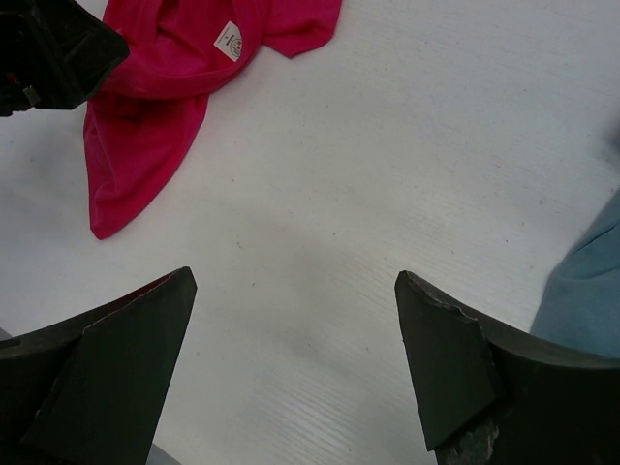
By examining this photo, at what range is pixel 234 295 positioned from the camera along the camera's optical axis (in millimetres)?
291

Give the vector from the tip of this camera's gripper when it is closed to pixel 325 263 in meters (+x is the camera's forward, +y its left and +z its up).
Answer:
(0.136, -0.017, -0.003)

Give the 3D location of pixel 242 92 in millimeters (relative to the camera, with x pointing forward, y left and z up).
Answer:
(336, 60, 129)

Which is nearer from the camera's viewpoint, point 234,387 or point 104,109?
point 234,387

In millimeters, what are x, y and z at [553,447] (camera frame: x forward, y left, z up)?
(62, -40, -34)

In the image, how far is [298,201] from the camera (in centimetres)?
30.2

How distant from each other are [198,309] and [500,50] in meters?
0.319

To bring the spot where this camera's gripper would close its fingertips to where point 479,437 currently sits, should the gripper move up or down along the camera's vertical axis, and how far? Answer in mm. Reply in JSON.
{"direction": "down", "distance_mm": 27}

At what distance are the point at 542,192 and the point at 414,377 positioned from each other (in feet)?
0.700

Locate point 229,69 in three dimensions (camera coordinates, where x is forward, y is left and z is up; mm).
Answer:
(327, 70, 146)

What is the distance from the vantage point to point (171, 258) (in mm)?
307

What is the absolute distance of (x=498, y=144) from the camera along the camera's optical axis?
0.940 feet

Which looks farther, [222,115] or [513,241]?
[222,115]

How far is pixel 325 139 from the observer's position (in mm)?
311

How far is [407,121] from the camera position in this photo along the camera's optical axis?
30.3cm

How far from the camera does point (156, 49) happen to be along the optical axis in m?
0.319

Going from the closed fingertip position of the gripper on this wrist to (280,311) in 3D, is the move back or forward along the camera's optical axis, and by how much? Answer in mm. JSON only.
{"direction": "forward", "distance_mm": 133}

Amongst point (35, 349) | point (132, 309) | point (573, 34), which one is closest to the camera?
point (35, 349)

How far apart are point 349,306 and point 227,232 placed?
113 mm

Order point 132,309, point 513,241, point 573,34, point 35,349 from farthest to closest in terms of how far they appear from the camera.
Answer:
point 573,34 → point 513,241 → point 132,309 → point 35,349

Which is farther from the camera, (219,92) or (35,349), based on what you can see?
(219,92)

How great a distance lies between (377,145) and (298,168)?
65mm

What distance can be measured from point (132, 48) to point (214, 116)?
0.273 feet

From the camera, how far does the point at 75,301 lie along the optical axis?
31.2 centimetres

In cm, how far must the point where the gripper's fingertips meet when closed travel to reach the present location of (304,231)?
14.7

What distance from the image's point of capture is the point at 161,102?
32.8 cm

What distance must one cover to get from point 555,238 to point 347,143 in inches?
6.59
